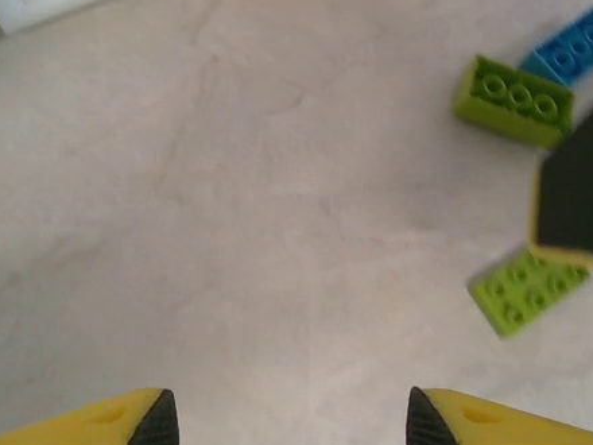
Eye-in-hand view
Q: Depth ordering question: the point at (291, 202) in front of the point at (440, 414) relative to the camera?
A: no
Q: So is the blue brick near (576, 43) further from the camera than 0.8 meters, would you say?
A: no
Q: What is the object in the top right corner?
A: It is a blue toy building brick with round studs.
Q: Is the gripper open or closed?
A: The gripper is open, with a wide gap between its fingers.
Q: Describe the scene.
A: A few toy building bricks in green and blue lie on a pale, smooth surface with faint marbling. They are gathered on the right side, where a dark object with a yellowish edge also comes into view. Yellow and black gripper fingers show at the bottom, and a white edge is visible at the top left.
